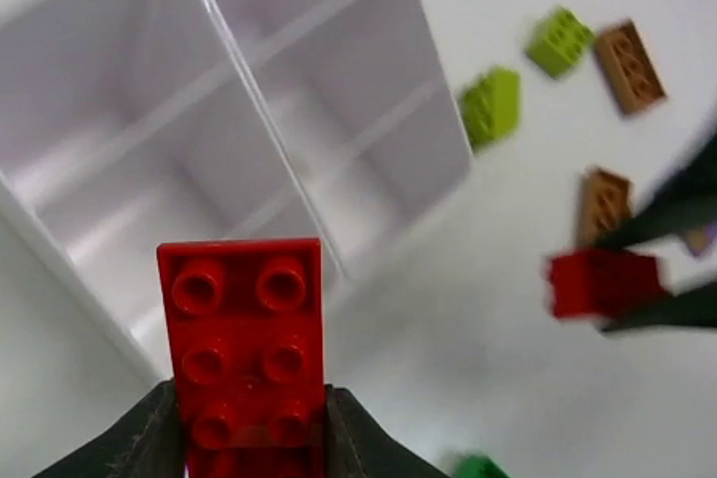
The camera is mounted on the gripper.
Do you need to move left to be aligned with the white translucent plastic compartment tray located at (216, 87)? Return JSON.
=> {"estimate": true}
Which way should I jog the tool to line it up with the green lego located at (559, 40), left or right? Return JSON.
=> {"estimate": "right"}
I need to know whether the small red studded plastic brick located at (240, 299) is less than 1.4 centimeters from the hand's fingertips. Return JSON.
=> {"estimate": false}
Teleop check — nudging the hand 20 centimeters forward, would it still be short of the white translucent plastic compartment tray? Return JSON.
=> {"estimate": false}
